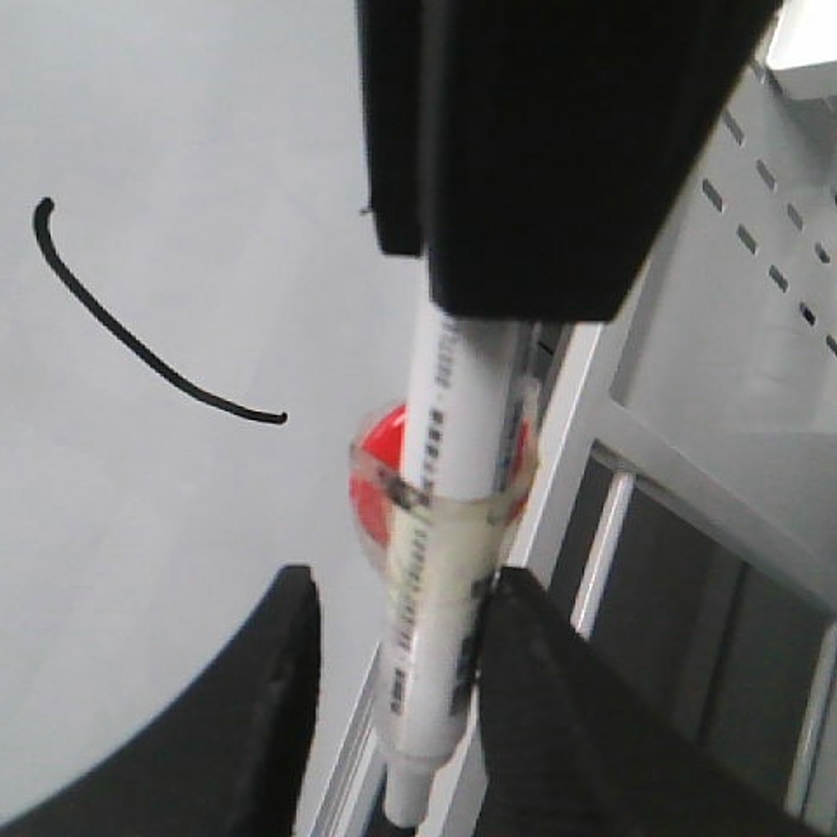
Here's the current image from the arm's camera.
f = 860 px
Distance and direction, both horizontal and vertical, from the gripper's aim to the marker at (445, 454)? 0.2 inches right and 1.1 inches up
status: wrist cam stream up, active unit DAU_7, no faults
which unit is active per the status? DAU_7
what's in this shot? A close-up of a white marker with a clear band around it, held at a black gripper, over a white surface with a curved black line drawn on it and grey metal framing to the right.
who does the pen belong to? The photo doesn't show who owns it.
